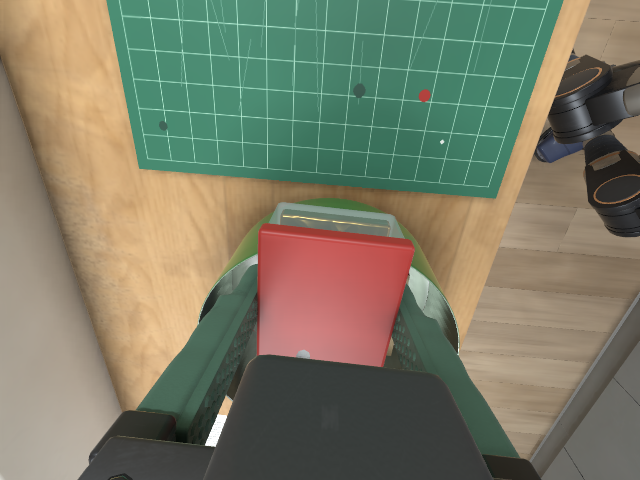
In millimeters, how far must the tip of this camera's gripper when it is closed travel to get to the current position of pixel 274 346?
42

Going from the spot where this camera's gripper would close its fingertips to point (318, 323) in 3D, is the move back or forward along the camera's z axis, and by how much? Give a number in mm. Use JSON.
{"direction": "back", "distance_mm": 29}

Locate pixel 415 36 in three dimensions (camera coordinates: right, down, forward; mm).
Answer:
(65, -138, 207)

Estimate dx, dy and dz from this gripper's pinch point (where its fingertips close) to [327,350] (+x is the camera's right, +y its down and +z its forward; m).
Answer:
(0.000, 0.027, -0.022)

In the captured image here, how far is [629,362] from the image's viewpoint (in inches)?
48.95

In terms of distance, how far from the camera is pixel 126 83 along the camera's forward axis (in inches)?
9.08

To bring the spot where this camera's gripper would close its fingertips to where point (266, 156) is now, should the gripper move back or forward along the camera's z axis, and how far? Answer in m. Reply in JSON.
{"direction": "forward", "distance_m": 0.082}

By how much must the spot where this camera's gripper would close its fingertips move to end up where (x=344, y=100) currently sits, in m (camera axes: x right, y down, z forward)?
(0.014, -0.128, 0.060)

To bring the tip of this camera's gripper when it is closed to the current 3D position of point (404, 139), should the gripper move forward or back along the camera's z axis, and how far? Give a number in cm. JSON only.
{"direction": "forward", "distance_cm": 7.0}

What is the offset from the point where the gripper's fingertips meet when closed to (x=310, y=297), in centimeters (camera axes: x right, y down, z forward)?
(-0.8, 0.0, -3.5)

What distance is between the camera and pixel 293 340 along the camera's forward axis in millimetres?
143

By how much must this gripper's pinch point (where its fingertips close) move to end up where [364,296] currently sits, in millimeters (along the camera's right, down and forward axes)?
(15, -1, -37)

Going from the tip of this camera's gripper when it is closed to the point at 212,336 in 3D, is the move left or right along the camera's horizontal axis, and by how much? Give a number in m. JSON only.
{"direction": "left", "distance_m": 0.039}

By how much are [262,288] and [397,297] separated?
0.057 metres

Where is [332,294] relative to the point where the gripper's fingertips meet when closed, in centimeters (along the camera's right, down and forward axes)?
(0.2, -0.2, -3.7)

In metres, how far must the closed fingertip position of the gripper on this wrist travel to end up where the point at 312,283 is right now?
0.040

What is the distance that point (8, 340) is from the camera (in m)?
0.252

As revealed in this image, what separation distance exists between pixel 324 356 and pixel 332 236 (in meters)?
0.063

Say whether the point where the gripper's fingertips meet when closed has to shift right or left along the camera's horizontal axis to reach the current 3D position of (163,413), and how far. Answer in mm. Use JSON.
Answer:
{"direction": "left", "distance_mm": 40}
